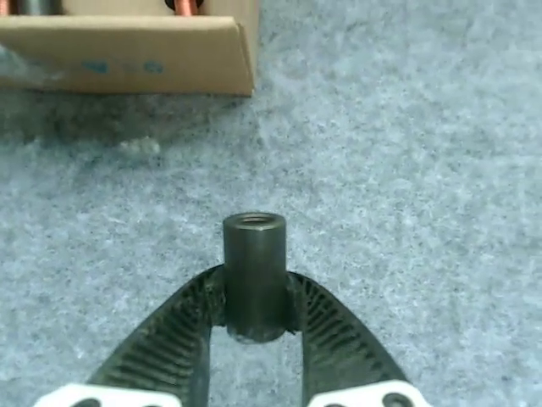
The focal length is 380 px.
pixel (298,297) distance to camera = 0.112 m
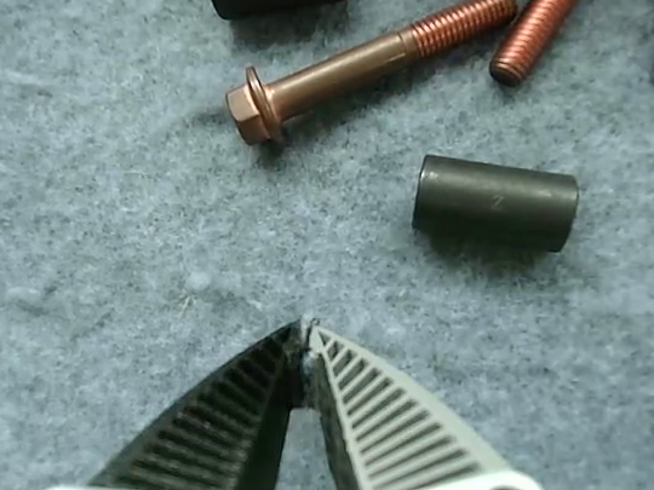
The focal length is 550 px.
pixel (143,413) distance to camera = 0.144 m
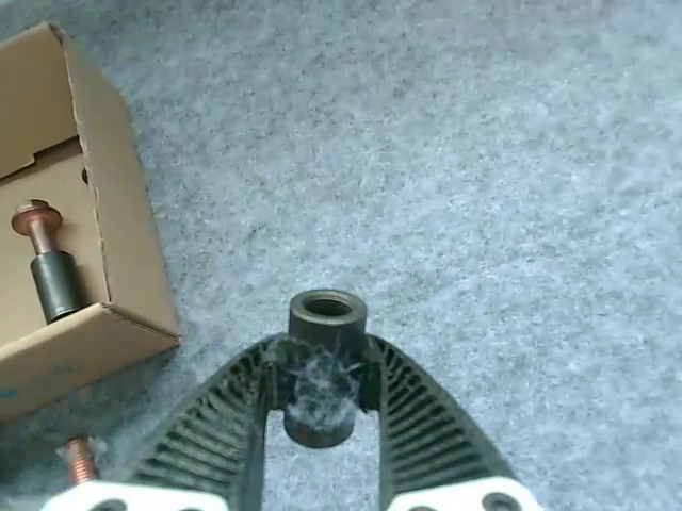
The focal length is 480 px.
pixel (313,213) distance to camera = 0.219 m
